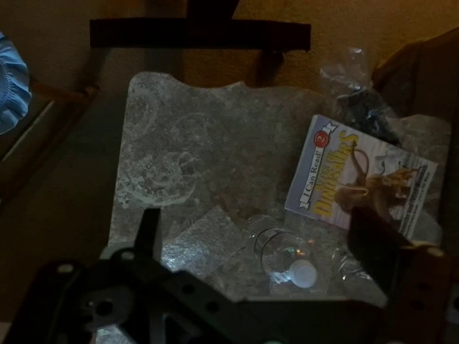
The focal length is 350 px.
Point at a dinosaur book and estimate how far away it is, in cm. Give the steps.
Location: (355, 172)
Opposite edges: (346, 228), (375, 138)
Apparent size = sqrt((375 - 346)^2 + (228 - 138)^2) = 95 px
Physical size ≈ 14.9 cm
Distance = focal length * physical size / apparent size = 350 * 14.9 / 95 = 54.9 cm
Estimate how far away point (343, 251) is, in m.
0.548
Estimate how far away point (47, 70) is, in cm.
108.2
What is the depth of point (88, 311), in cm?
11.1
